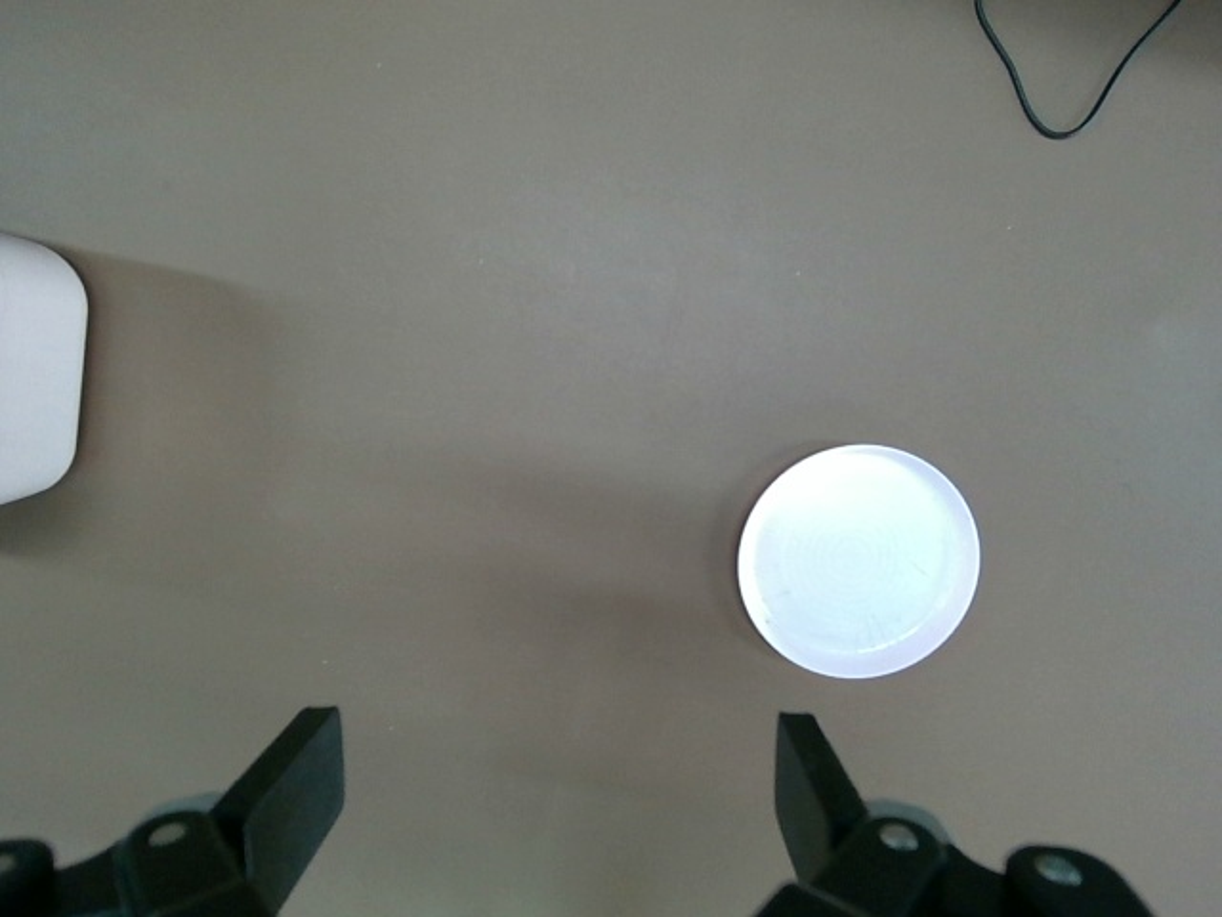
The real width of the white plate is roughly 190 mm.
